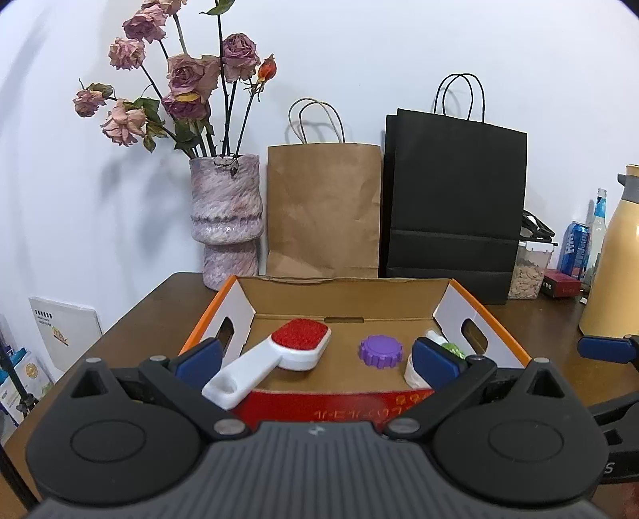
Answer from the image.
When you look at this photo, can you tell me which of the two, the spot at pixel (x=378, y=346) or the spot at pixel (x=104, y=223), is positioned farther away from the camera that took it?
the spot at pixel (x=104, y=223)

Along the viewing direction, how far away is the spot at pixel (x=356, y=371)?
0.332 m

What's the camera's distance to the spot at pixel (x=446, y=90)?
0.480 m

